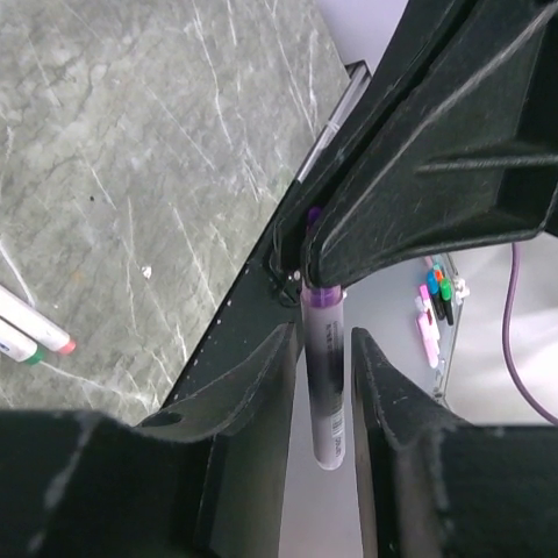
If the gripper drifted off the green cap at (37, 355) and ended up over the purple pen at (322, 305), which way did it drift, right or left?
right
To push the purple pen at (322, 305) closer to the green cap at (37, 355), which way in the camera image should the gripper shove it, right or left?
left
